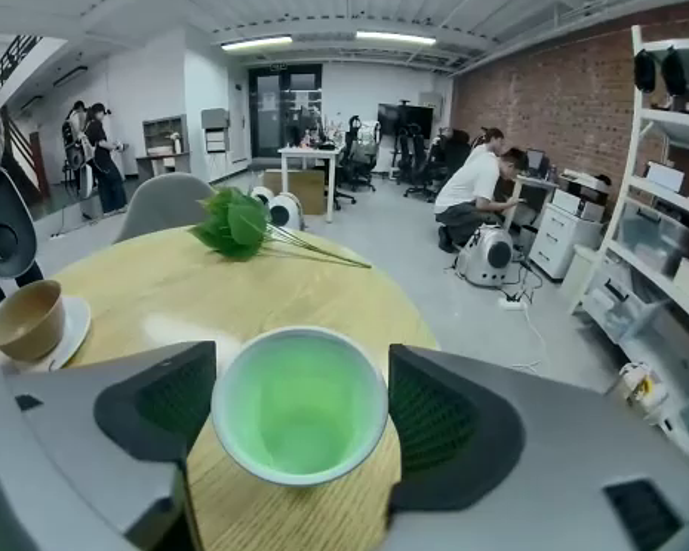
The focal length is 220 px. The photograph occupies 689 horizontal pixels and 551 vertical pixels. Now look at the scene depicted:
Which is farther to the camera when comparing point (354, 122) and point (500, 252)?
point (354, 122)

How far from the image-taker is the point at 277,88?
3883mm

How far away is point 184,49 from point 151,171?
6.947 feet

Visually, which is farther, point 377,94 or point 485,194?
point 377,94

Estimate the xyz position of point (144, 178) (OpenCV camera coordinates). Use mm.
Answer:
(-3419, -1576, 2650)

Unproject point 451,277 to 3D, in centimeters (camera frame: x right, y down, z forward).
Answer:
(85.2, 3.4, 176.7)

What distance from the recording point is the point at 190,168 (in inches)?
110.95

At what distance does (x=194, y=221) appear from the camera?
64.5 centimetres

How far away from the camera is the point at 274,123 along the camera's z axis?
435.2 centimetres

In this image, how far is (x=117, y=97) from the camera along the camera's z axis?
1857 millimetres

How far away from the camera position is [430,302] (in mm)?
1507

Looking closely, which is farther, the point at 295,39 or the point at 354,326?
the point at 295,39

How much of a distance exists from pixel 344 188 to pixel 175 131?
3046 mm

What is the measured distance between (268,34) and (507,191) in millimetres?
4619

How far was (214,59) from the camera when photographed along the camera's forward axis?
8.088ft

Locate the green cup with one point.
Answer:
(300, 405)

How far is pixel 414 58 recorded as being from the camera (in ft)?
11.161

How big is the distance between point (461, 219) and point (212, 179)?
415.4 centimetres
